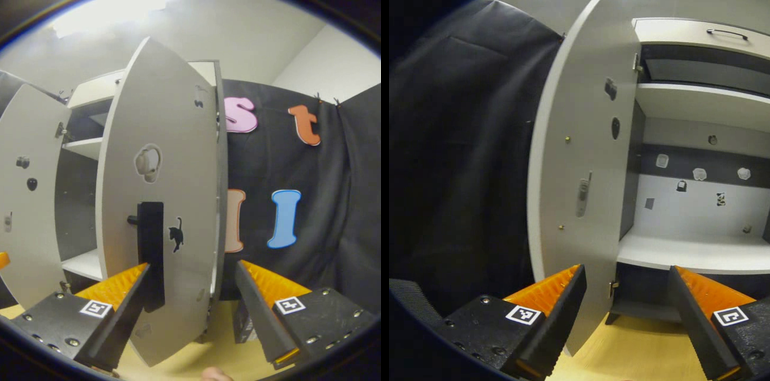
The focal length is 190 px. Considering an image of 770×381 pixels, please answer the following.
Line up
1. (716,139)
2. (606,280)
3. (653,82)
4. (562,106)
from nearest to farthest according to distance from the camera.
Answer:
(562,106), (606,280), (716,139), (653,82)

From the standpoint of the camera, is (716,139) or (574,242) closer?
(574,242)

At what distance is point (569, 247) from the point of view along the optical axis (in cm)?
21.0

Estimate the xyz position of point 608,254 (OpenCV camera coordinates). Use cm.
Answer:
(4.7, 13.3, 32.8)

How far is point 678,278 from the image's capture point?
0.11m

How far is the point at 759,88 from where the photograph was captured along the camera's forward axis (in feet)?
1.05

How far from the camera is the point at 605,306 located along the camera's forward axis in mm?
352

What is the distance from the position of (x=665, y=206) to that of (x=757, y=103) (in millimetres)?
469

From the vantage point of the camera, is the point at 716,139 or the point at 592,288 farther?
the point at 716,139

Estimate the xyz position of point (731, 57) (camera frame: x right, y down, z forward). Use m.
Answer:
(0.350, -0.401, 0.248)

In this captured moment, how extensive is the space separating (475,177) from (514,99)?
1.100ft

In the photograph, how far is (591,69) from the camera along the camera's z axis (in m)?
0.18

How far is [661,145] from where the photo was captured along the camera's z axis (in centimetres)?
57.7

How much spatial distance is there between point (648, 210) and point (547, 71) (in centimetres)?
78.6

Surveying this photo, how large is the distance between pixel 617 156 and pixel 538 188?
191 millimetres

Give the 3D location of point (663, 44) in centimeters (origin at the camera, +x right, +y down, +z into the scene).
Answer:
(17.2, -42.2, 30.8)

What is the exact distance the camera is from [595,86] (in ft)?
0.66

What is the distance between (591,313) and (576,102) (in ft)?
1.21

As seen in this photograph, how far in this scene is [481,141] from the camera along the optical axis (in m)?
0.54

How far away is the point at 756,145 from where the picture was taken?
0.40m

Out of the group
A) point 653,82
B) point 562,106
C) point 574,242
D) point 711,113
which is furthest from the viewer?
point 653,82

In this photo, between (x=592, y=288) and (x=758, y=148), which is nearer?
(x=592, y=288)

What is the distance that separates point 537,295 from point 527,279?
2.802 ft
